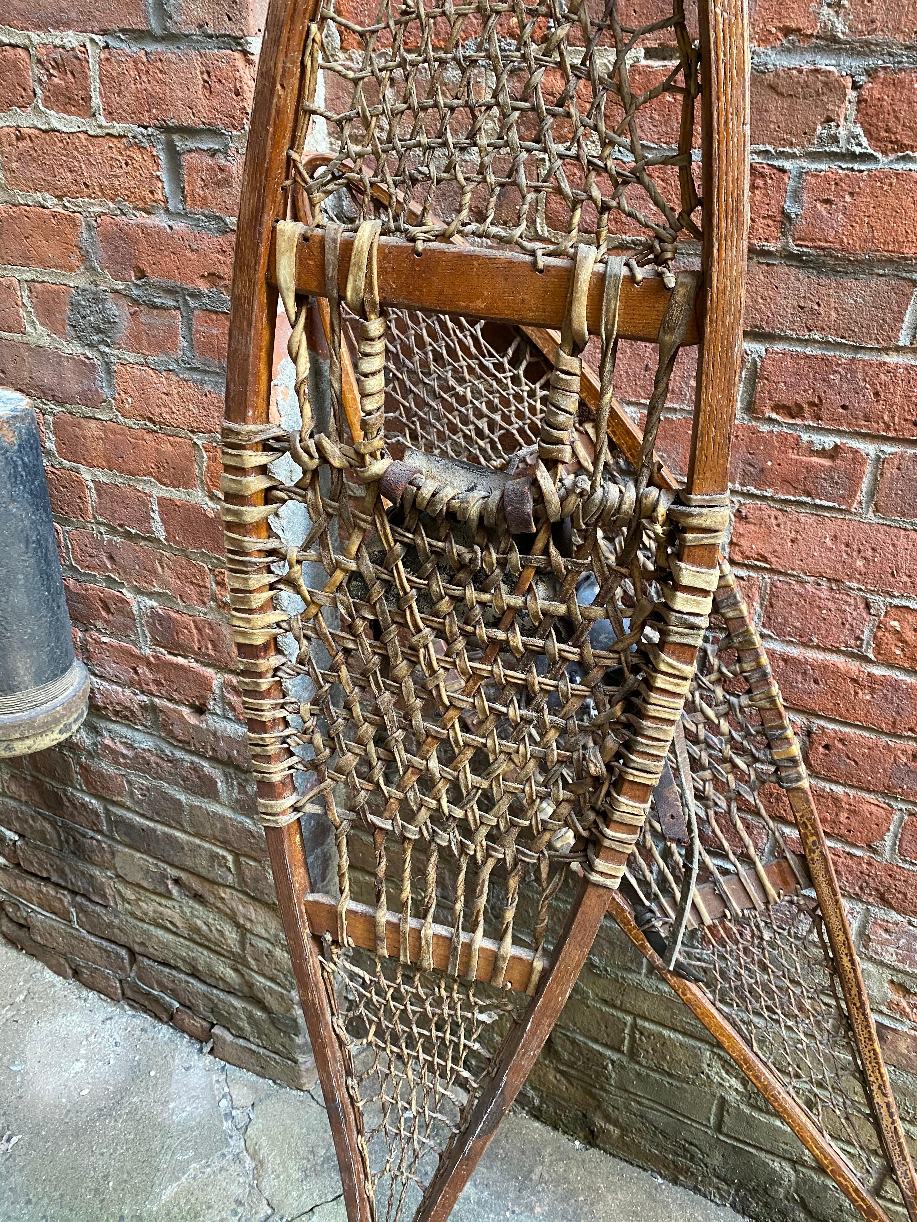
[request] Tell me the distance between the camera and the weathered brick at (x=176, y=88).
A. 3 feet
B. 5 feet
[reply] B
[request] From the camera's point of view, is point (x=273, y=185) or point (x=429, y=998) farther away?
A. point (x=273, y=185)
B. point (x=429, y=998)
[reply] B
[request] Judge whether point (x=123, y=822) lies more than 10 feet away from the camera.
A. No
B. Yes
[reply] A
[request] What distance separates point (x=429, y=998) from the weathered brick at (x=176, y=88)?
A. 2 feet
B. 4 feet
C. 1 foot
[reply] B
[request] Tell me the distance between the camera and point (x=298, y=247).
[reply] 4 feet
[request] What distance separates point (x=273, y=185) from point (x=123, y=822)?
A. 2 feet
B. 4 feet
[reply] B
